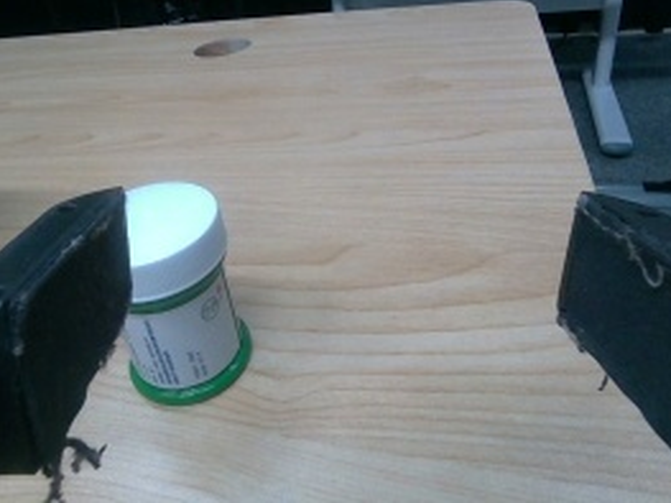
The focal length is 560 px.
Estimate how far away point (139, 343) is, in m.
0.158
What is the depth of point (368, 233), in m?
0.226
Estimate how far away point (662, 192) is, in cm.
125.1
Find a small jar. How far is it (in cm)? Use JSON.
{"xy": [187, 335], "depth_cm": 15.5}
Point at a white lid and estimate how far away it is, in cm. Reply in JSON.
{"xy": [172, 210], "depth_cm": 15.6}
